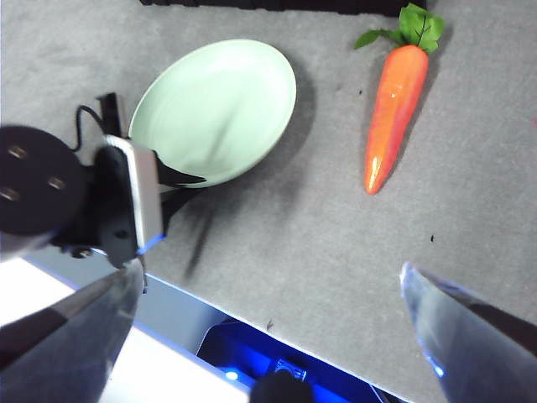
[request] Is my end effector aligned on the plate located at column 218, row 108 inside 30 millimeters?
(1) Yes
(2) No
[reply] (2) No
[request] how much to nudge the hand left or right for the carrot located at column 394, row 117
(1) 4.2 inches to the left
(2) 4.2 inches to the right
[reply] (2) 4.2 inches to the right
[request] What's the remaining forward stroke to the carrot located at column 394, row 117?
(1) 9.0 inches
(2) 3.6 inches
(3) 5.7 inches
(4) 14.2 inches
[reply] (1) 9.0 inches
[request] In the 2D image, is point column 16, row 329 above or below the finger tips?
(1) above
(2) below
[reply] (2) below
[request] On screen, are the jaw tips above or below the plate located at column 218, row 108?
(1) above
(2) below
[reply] (2) below
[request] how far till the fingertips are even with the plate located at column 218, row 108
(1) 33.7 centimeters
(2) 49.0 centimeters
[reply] (1) 33.7 centimeters
